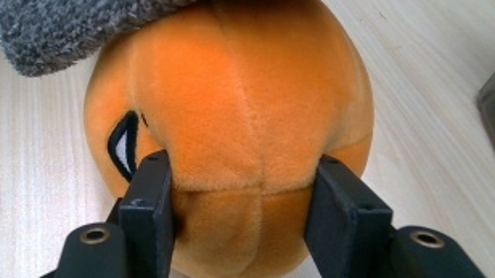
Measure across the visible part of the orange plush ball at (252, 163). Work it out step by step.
Physical size ~ 7.5 cm
Edges: (183, 10), (298, 263)
Apparent size = sqrt((298 - 183)**2 + (263 - 10)**2) = 278 px
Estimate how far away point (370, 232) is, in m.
0.071
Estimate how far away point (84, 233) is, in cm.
6.8
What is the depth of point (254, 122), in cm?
8.1
